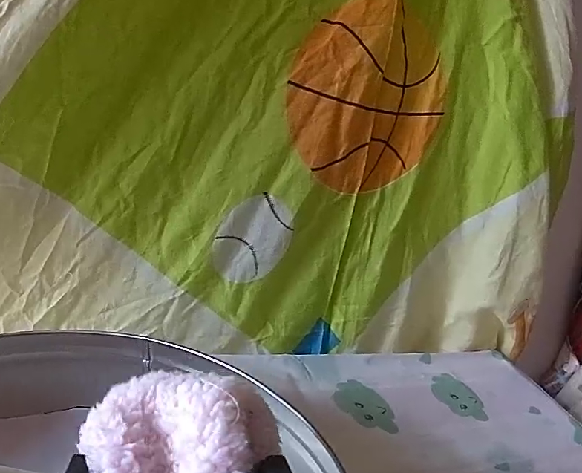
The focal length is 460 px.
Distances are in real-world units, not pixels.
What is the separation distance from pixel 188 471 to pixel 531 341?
498mm

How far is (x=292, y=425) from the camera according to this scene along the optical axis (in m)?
0.19

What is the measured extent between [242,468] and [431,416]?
10.11 inches

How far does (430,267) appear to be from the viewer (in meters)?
0.40

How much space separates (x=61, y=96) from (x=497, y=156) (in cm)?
33.8

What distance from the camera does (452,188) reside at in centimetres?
37.7

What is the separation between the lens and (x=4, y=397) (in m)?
0.22

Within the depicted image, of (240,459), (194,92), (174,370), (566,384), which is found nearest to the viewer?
(240,459)

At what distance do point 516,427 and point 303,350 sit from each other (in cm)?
19.4

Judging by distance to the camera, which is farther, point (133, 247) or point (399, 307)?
point (399, 307)

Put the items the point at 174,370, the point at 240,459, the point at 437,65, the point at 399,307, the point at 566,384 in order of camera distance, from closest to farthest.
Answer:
the point at 240,459 → the point at 174,370 → the point at 437,65 → the point at 399,307 → the point at 566,384

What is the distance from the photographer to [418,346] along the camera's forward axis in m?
0.42

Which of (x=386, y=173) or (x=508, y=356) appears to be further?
(x=508, y=356)

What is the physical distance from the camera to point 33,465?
0.635ft

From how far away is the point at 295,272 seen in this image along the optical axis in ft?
1.18

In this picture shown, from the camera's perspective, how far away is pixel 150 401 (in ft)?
0.38

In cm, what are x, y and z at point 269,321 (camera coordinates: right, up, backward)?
(-1.7, -6.8, -36.5)

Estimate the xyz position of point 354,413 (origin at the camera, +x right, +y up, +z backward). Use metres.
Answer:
(0.049, -0.121, -0.306)

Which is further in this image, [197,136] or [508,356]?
[508,356]

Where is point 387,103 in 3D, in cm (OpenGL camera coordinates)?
(7.9, 10.6, -34.5)

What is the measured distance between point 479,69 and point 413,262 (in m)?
0.18

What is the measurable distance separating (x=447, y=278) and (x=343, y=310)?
10.5 centimetres

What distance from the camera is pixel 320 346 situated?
0.39 m
